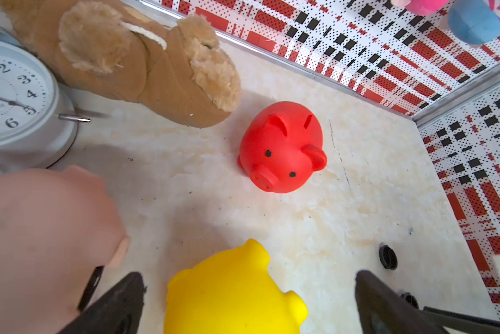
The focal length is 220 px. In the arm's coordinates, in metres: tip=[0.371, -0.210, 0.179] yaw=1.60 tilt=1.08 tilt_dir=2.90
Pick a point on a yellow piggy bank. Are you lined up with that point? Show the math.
Yellow piggy bank: pixel (234, 322)
Spot straight below the gripper: (175, 293)
Gap right in the picture ≈ 0.023 m
Gap up in the picture ≈ -0.018 m
Picture right, in the arm's axes = (cos(yaw), sin(yaw)) = (cos(1.60), sin(1.60)) = (-0.029, 1.000)
Picture up, in the arm's axes = (-sin(yaw), cos(yaw)) = (-1.000, -0.029)
Move = gap right × picture right + gap up × picture up = 0.023 × (-0.029, 1.000) + (-0.018) × (-1.000, -0.029) = (0.017, 0.024) m
Goal = tip + move = (0.371, -0.210) + (0.017, 0.024) = (0.388, -0.186) m
Distance to move = √(0.017² + 0.024²) = 0.029 m
Lined up (within 0.02 m)? 0.029 ≥ 0.02, so no
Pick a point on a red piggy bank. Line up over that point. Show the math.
Red piggy bank: pixel (280, 156)
Spot straight below the gripper: (175, 293)
Gap right in the picture ≈ 0.080 m
Gap up in the picture ≈ 0.125 m
Picture right, in the arm's axes = (cos(yaw), sin(yaw)) = (cos(1.60), sin(1.60)) = (-0.029, 1.000)
Picture up, in the arm's axes = (-sin(yaw), cos(yaw)) = (-1.000, -0.029)
Move = gap right × picture right + gap up × picture up = 0.080 × (-0.029, 1.000) + 0.125 × (-1.000, -0.029) = (-0.127, 0.076) m
Goal = tip + move = (0.371, -0.210) + (-0.127, 0.076) = (0.244, -0.134) m
Distance to move = √((-0.127)² + 0.076²) = 0.148 m
Lined up to begin with (within 0.02 m)? 0.148 ≥ 0.02, so no
